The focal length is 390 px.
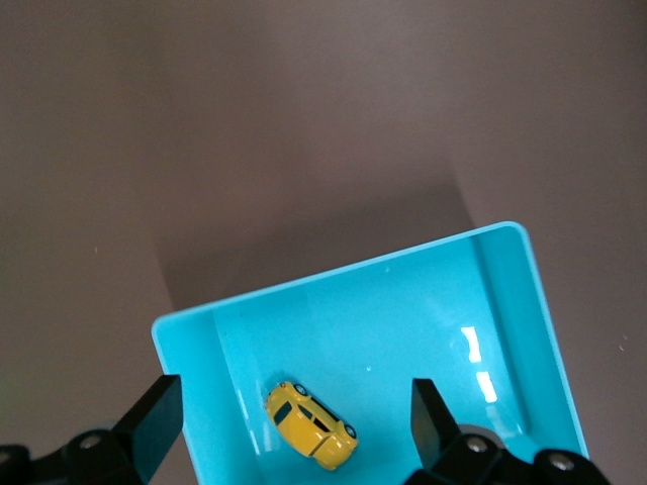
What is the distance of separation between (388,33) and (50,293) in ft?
1.580

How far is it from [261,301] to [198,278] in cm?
7.6

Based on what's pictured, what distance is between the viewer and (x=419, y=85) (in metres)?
0.403

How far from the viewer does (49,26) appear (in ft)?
1.438

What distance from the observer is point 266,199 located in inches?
16.75

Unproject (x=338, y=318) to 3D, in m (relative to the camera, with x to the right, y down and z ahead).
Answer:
(0.013, 0.081, 0.426)

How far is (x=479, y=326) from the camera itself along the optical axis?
411 millimetres

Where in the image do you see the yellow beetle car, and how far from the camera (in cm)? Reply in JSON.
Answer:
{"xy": [310, 425], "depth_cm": 39.6}

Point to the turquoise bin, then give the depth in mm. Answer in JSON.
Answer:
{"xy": [404, 323], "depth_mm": 419}

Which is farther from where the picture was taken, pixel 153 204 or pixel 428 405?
pixel 153 204

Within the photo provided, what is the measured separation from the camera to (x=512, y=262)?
335 mm

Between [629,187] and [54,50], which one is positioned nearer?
[629,187]

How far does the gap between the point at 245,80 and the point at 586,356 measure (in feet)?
1.520

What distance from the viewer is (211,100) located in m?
0.425

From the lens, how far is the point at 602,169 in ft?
1.281

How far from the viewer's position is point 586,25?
38.5 centimetres

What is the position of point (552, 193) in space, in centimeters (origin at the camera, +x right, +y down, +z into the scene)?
(23.1, -5.2, 39.6)

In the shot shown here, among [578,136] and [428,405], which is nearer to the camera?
[428,405]

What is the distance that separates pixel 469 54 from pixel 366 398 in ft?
1.245
